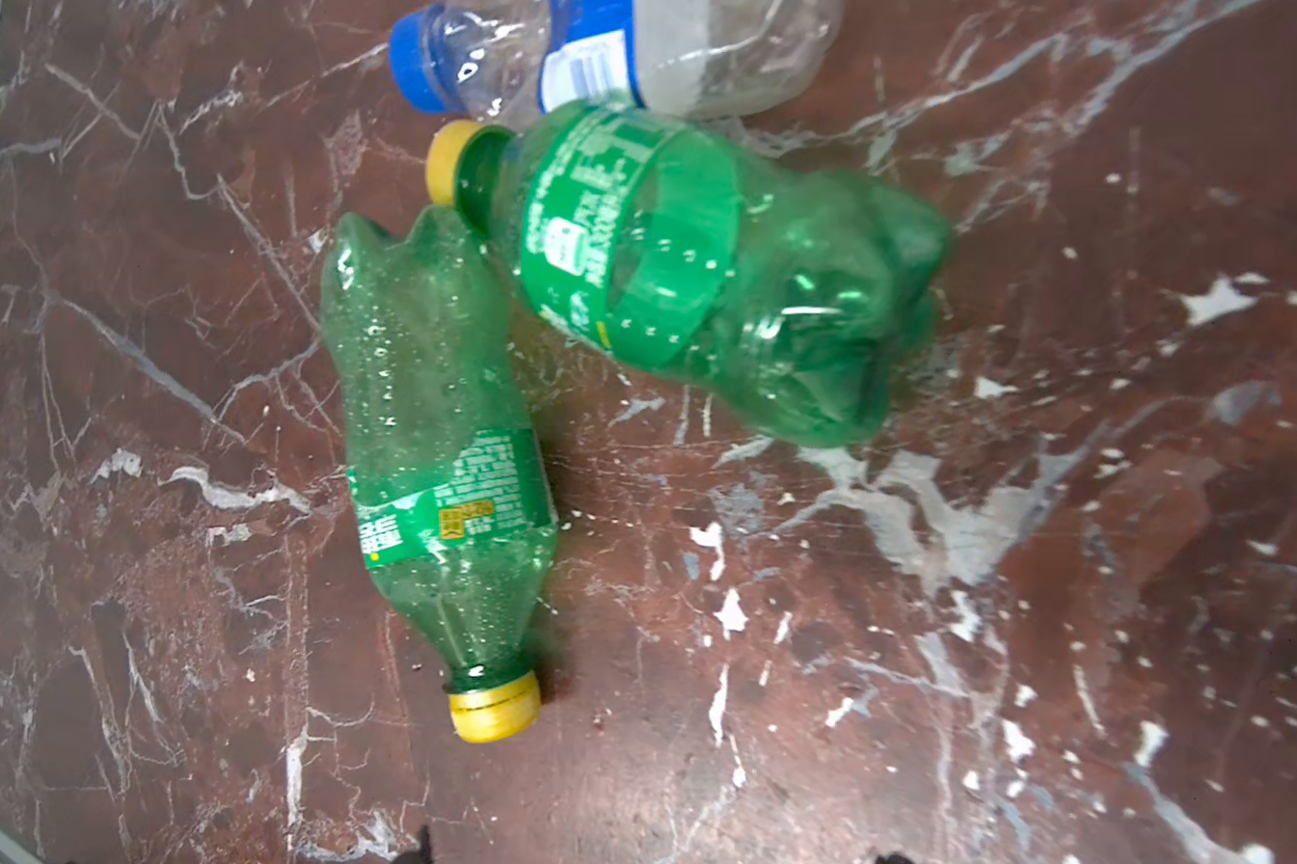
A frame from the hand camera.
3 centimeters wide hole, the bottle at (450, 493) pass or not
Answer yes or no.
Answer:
No.
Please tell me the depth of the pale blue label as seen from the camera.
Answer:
19.1 centimeters.
